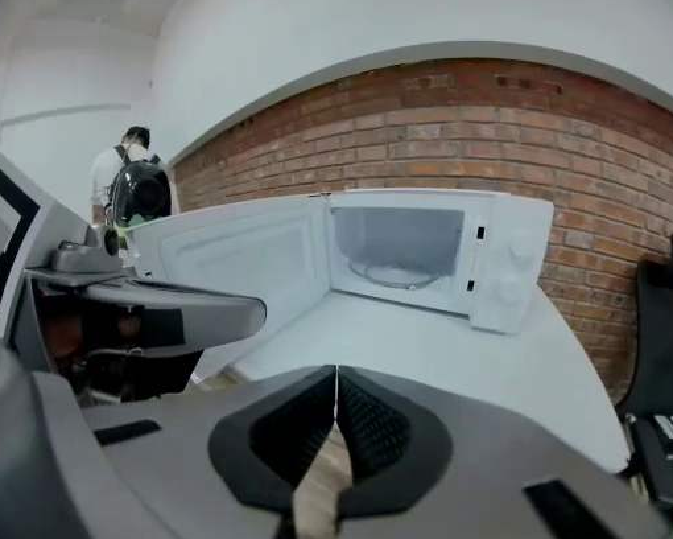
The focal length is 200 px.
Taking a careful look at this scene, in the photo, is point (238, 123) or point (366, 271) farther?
point (238, 123)

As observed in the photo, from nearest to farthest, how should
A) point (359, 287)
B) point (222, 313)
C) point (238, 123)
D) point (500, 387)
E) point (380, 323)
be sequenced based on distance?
1. point (222, 313)
2. point (500, 387)
3. point (380, 323)
4. point (359, 287)
5. point (238, 123)

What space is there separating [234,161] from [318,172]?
618 mm

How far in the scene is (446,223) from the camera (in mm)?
520

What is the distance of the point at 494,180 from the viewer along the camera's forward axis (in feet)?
1.583

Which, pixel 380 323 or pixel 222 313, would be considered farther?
pixel 380 323

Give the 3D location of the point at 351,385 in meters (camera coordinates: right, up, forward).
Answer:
(0.007, -0.056, 0.090)

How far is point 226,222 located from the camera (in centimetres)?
26.0

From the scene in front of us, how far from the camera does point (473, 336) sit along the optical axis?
0.339 metres

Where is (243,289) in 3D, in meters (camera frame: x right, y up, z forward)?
(-0.153, -0.034, 0.309)

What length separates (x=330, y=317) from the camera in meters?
0.437

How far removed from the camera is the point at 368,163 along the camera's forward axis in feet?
2.172

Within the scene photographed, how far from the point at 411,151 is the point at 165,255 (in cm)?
70.0

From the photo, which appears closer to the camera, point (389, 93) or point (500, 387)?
point (500, 387)

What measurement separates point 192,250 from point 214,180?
1266mm

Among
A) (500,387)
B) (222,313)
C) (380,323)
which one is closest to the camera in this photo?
(222,313)

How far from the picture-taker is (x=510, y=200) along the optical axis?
0.240 m

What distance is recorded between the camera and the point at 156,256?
18.9 cm

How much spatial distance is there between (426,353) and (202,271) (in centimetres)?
38.3

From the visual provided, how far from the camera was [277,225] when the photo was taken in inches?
13.52

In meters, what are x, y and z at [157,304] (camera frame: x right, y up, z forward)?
(-0.086, -0.017, 0.076)

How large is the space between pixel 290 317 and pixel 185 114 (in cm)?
151.0

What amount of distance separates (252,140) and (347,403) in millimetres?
1174
